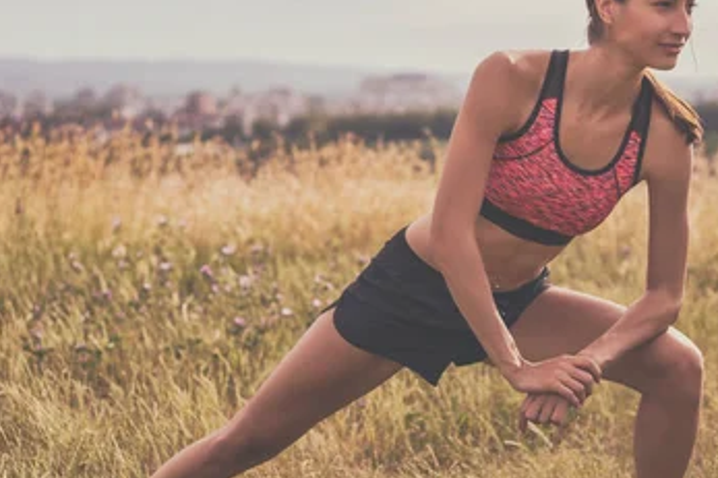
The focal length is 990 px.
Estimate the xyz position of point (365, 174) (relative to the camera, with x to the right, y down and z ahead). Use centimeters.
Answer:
(6, -59, 915)

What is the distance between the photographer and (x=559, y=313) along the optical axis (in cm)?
279

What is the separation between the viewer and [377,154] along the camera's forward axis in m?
9.76

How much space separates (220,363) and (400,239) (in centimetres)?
191

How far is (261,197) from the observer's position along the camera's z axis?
7.78m

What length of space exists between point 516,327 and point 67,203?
463 cm

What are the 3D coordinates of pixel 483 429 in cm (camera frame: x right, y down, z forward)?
(50, 77, 397)

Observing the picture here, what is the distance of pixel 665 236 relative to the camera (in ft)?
8.68

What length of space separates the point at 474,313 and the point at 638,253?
4.95 meters

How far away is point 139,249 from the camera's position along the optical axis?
19.8 feet

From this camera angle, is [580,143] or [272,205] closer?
[580,143]

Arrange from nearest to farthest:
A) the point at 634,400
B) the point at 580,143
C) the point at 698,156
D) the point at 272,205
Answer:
1. the point at 580,143
2. the point at 634,400
3. the point at 272,205
4. the point at 698,156

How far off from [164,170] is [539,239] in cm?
643

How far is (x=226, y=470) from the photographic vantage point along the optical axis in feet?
9.16

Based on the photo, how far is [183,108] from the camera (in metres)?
11.7

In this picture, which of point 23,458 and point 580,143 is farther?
point 23,458

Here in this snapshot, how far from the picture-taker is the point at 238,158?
30.3 feet

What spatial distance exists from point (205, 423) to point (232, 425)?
1079 mm

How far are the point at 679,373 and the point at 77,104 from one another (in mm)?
8325

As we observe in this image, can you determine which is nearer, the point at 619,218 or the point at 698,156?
the point at 619,218

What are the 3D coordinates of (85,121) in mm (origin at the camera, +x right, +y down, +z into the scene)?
(-2392, -1036, 8877)

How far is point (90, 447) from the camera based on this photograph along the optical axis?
3591mm

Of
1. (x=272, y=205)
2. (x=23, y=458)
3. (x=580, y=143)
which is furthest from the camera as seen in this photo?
(x=272, y=205)
